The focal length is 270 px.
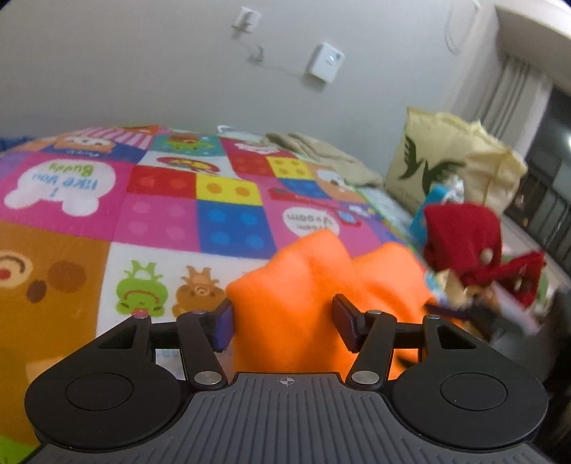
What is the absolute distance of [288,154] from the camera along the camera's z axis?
2.252 ft

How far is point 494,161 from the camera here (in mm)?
592

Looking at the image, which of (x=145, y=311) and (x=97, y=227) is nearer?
(x=145, y=311)

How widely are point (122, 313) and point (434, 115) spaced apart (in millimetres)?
1044

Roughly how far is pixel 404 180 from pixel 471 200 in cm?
28.5

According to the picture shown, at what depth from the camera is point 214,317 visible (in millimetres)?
101

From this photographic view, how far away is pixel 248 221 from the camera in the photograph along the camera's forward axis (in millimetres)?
336

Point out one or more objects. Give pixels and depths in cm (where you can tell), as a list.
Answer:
- folded beige cloth (321, 157)
- yellow bag (445, 160): 71.3 cm
- colourful patchwork play mat (160, 221): 27.1 cm
- orange fleece garment (285, 285)

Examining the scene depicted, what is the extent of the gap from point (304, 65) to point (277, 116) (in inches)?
9.57

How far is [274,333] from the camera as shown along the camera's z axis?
12.1 cm

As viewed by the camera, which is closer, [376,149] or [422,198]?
[422,198]

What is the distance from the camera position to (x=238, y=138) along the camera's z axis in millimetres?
756

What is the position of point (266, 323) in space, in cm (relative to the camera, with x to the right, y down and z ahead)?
(-0.9, 4.3, 12.1)

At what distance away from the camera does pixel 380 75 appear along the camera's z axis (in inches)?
42.34

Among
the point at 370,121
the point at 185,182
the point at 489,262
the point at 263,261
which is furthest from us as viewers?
the point at 370,121

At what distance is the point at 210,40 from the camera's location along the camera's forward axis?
70.0 centimetres

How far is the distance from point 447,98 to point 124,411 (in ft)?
6.414

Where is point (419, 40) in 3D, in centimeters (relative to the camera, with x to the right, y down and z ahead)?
(71.6, -102.0, 101.9)
